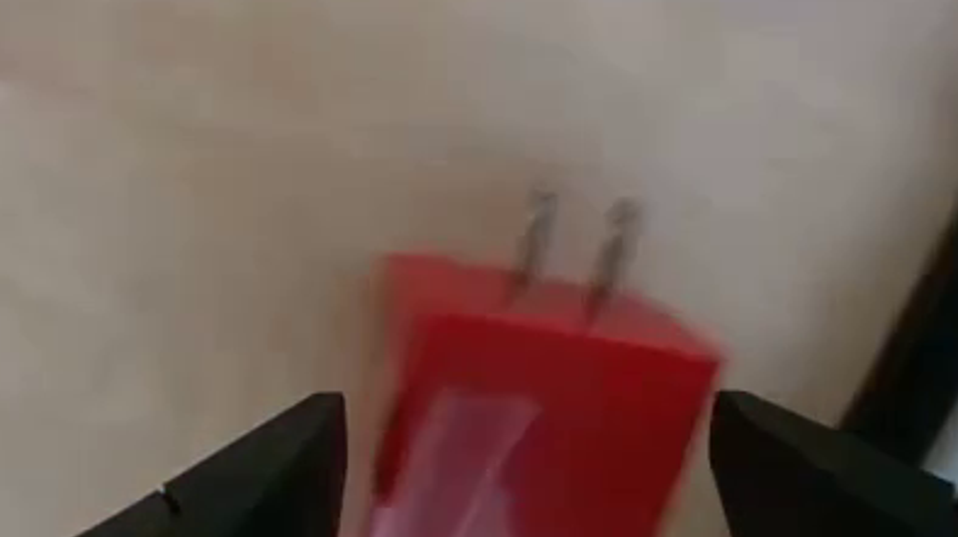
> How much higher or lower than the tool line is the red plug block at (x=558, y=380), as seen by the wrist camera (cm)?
up by 0.7cm
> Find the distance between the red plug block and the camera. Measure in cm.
10.6cm
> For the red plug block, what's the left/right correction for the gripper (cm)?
right by 0.4cm
